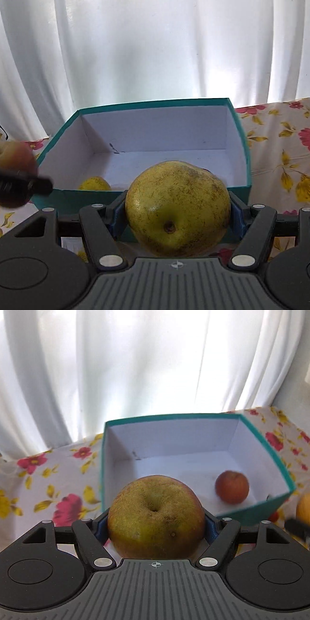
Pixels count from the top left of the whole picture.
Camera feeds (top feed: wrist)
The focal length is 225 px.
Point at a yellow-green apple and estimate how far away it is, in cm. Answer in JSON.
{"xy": [178, 207], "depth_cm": 9.5}
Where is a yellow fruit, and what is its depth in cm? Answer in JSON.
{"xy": [95, 183], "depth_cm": 30.3}
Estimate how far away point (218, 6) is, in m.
0.40
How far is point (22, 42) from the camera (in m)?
0.36
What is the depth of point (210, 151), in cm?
42.9
